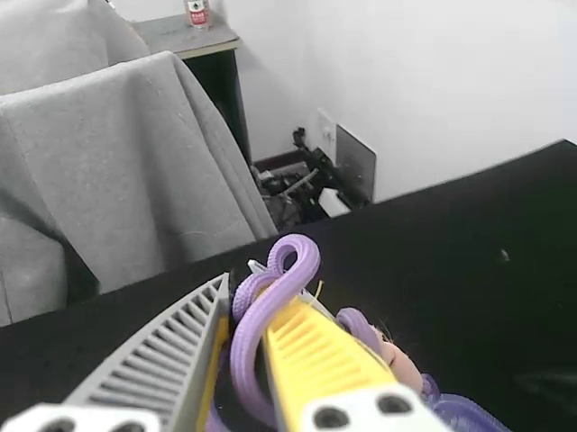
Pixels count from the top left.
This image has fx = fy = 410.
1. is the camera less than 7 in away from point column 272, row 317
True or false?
True.
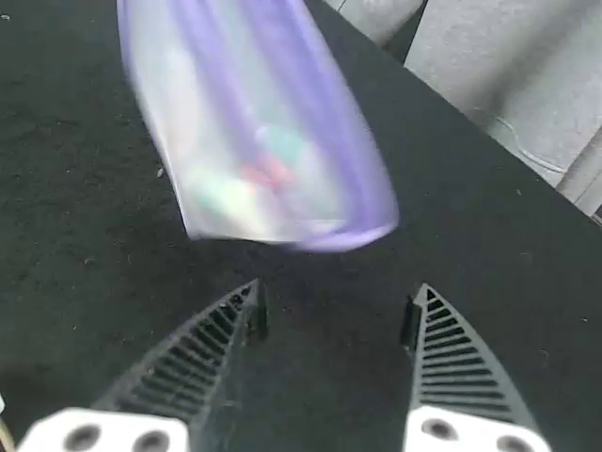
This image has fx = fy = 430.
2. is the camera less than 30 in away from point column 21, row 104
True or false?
True.
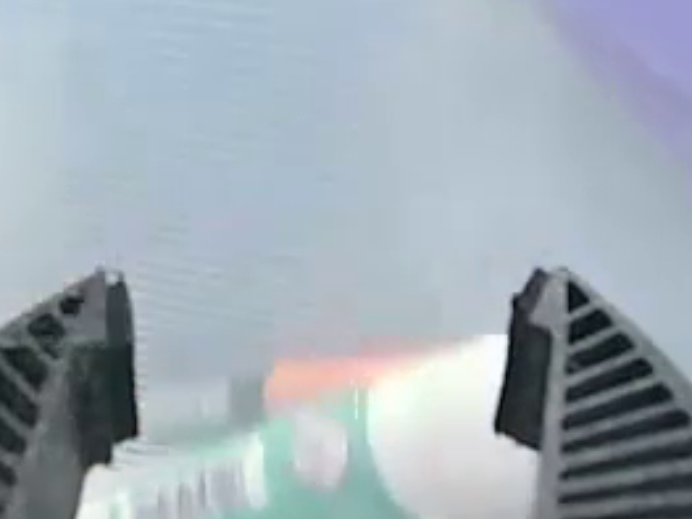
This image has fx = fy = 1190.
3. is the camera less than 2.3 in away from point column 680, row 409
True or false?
False.
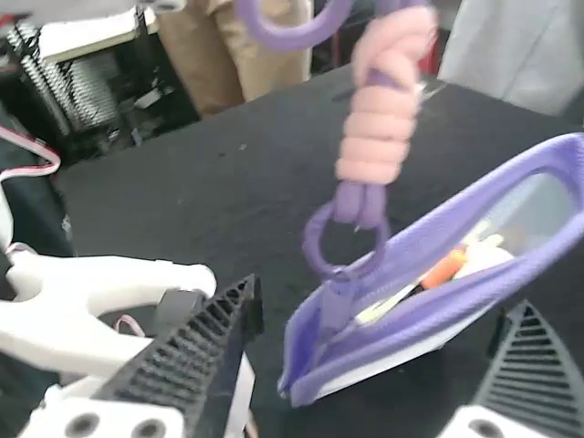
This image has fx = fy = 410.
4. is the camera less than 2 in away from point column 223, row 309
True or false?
False.
